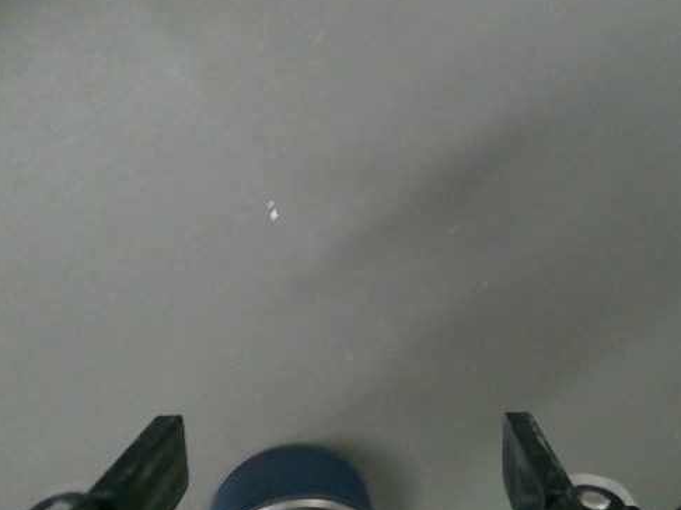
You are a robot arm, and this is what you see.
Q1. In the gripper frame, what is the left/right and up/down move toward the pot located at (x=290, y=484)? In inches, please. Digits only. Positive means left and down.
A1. (2.7, 7.0)

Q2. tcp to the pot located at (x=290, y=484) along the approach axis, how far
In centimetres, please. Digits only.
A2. 29.9

